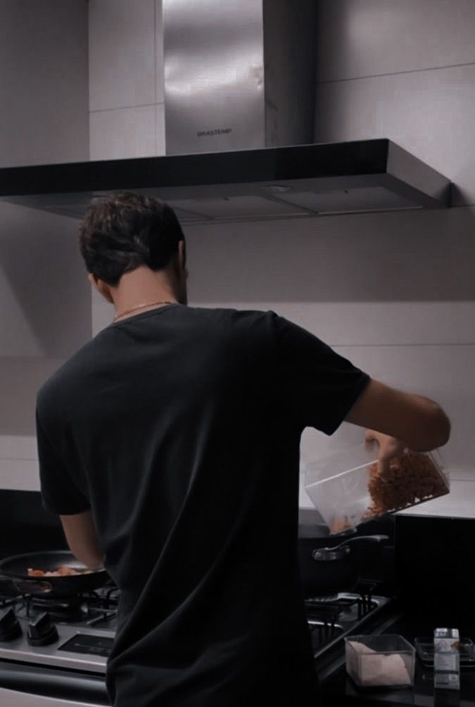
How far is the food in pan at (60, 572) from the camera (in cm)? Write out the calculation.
Endpoints: (27, 574), (91, 569)
True size: about 12.4 cm
Apparent size = sqrt((91 - 27)^2 + (574 - 569)^2) = 64 px
Focal length: about 1010 px
Depth = focal length * true size / apparent size = 1010 * 12.4 / 64 = 195.7 cm
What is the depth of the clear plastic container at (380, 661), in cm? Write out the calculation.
Endpoints: (345, 661), (415, 661)
True size: about 10.3 cm
Apparent size = 415 - 345 = 70 px
Depth = focal length * true size / apparent size = 1010 * 10.3 / 70 = 148.6 cm
